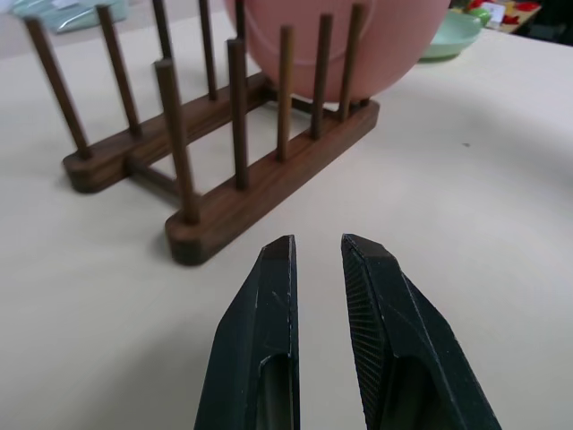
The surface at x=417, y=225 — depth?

21.8 centimetres

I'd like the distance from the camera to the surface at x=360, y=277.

7.8 centimetres

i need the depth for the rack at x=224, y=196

20.3 centimetres

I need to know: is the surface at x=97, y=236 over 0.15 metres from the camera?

yes

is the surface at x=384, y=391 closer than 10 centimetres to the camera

yes

